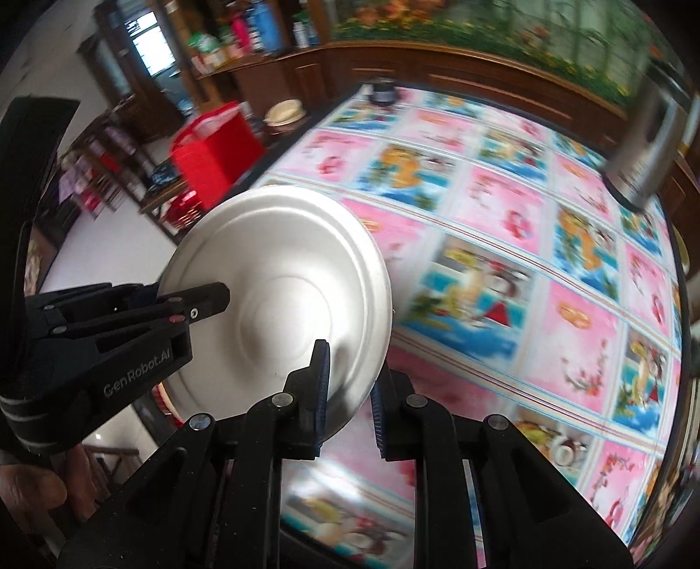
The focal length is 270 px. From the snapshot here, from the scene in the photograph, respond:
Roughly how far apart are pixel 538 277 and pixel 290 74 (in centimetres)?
151.3

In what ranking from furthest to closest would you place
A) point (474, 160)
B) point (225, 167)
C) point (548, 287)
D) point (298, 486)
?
point (225, 167) → point (474, 160) → point (548, 287) → point (298, 486)

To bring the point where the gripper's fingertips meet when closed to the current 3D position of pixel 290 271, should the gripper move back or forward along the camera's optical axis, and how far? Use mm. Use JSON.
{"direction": "forward", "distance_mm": 27}

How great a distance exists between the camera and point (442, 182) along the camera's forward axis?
346 mm

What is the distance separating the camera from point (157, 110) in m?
2.31

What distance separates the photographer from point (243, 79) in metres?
1.19

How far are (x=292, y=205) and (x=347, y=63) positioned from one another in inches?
56.75

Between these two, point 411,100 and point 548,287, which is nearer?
point 548,287

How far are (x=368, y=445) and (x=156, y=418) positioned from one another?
0.878 feet

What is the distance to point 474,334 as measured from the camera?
0.810 ft

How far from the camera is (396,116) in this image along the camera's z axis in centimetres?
45.0

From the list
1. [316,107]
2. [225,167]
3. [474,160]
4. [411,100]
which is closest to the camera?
[474,160]

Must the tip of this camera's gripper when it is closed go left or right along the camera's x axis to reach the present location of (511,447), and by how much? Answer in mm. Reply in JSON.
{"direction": "right", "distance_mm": 44}

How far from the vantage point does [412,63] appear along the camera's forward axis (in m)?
0.91

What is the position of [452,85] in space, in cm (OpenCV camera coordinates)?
(48.6, -92.1, 91.2)

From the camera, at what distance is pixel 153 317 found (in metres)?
0.09

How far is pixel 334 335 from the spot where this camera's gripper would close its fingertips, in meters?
0.02

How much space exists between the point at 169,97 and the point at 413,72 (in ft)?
11.93

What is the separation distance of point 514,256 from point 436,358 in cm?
15.8

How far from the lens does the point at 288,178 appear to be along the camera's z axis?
1.325 feet

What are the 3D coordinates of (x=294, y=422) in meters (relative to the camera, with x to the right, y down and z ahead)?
(-0.015, 0.040, 0.071)

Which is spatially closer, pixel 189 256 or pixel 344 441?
pixel 189 256

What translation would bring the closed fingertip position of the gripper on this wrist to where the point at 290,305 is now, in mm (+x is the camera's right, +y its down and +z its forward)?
(-34, -25, 27)

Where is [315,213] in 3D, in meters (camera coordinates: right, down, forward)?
(-0.015, -0.036, 0.129)

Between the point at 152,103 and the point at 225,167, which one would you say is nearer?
the point at 225,167

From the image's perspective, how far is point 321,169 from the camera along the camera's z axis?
15.78 inches

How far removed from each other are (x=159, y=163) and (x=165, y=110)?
104.7 centimetres
